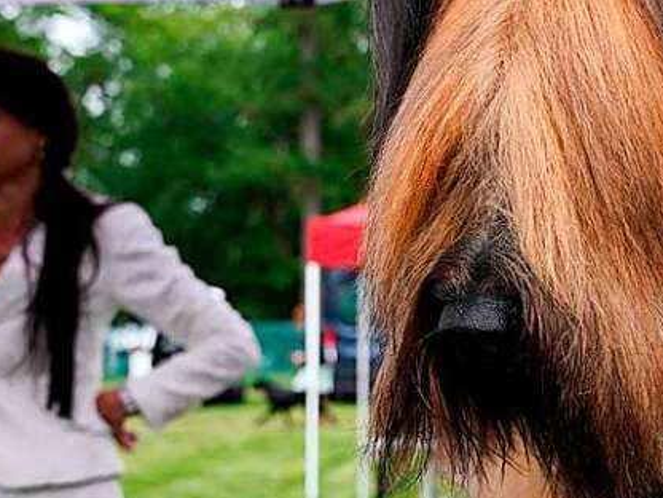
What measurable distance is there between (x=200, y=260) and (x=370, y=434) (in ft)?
91.4

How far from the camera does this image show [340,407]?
57.0ft

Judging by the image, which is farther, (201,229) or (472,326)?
(201,229)

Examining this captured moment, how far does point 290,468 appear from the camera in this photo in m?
12.2

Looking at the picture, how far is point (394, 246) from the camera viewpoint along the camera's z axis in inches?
62.5

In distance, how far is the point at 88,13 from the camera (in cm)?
2941

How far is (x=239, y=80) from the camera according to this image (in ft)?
97.8

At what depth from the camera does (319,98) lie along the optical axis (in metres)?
29.4

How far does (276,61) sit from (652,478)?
28264 millimetres

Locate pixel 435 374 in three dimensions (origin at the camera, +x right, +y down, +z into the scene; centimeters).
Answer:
(11, 13, 149)

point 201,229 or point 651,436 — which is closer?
point 651,436

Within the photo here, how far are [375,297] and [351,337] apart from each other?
15461 mm

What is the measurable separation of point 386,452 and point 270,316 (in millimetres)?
27180

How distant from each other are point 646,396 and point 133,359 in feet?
48.2

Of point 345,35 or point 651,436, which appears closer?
point 651,436

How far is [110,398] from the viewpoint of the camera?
10.5 feet

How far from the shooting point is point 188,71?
3008cm

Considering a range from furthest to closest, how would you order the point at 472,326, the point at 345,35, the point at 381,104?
the point at 345,35
the point at 381,104
the point at 472,326

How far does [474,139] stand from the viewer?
1.53m

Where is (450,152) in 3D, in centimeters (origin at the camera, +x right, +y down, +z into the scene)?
(12, -10, 155)

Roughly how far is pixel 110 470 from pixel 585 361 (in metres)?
1.86

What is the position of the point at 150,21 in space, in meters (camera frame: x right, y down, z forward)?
(-3.84, -4.81, 31.80)

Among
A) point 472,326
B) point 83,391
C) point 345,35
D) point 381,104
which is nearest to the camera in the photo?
point 472,326
